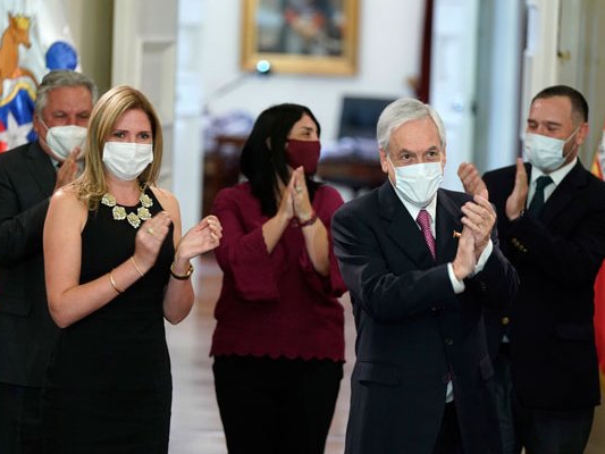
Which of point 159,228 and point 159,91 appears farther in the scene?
point 159,91

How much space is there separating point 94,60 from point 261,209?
12.8 ft

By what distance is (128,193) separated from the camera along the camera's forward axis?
825 centimetres

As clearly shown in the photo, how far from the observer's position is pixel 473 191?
965 centimetres

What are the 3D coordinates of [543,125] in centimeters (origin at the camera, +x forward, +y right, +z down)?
(1039, 88, -37)

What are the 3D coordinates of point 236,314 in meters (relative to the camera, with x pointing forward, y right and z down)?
(10.39, -0.24, 0.32)

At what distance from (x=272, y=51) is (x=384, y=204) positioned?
92.6ft

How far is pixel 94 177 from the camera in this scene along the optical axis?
8097 millimetres

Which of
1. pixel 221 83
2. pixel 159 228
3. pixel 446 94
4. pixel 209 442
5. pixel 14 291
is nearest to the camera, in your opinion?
pixel 159 228

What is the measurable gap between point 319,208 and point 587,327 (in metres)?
1.16

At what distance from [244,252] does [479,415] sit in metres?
2.46

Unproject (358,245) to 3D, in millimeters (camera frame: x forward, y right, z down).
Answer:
(8038, 158, 53)

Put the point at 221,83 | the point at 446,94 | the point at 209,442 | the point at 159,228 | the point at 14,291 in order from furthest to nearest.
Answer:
the point at 221,83, the point at 446,94, the point at 209,442, the point at 14,291, the point at 159,228

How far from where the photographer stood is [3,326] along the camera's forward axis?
990 centimetres

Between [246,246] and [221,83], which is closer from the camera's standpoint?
[246,246]

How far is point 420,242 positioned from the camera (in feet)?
26.2

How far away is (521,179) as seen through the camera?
9956 mm

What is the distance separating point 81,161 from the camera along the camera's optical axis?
10431 millimetres

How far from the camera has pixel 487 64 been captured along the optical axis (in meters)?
25.8

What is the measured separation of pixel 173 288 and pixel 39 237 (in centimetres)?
141

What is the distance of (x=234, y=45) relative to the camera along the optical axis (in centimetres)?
3610

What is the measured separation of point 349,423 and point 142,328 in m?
0.67

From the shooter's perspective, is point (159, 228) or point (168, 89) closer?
point (159, 228)
